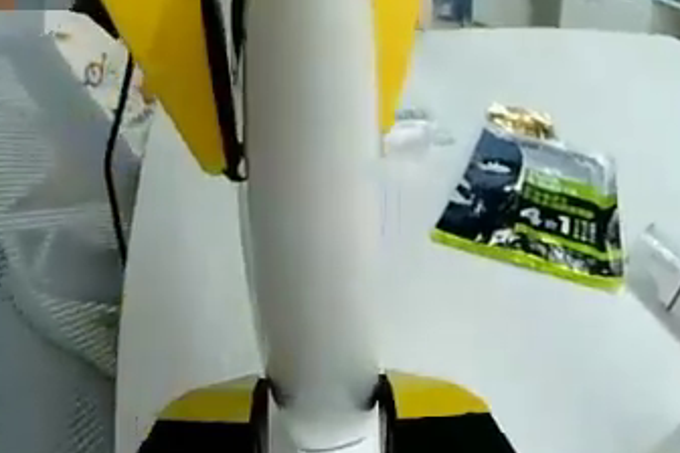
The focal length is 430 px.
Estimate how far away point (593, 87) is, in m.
0.446
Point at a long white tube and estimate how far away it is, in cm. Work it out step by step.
Pixel: (310, 49)
Opposite edges: (245, 79), (375, 79)
Size in the image = 375 − 245 = 130 px
Real size ≈ 2.0 cm
Depth = focal length × real size ÷ size in the image = 430 × 2.0 ÷ 130 = 6.6 cm
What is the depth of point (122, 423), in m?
0.151
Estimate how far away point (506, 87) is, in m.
0.440
